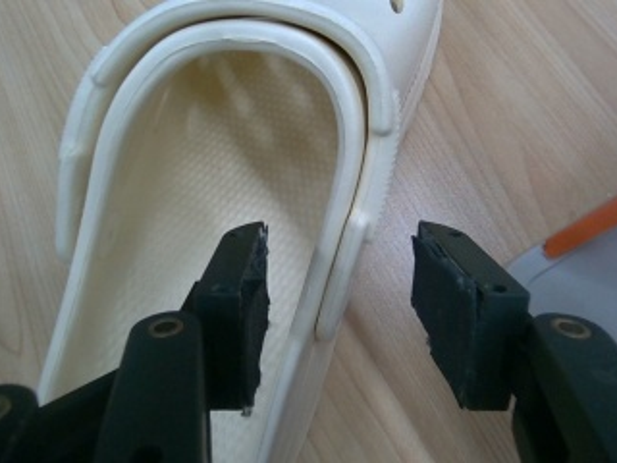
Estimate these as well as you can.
Question: Compare the depth of the surface at 322,26 and the surface at 471,43. Which is farther?
Answer: The surface at 471,43.

Question: depth from camera for the surface at 407,354
A rough figure will do. Don't use digits.
Answer: Seventeen centimetres.

Question: What is the distance between the camera and the surface at 471,330? A rough figure will do. Don't use digits.
Answer: Eight centimetres.

Question: What's the distance from my viewpoint to the surface at 469,124? A rough figure will do. Don't use digits.
Answer: Nineteen centimetres.

Question: Depth of the surface at 10,328 from the viewer? A rough figure will do. Don't use digits.
Answer: Eighteen centimetres.

Question: How far away from the viewer does the surface at 10,371 sit? A rough figure will do. Don't use digits.
Answer: Eighteen centimetres.

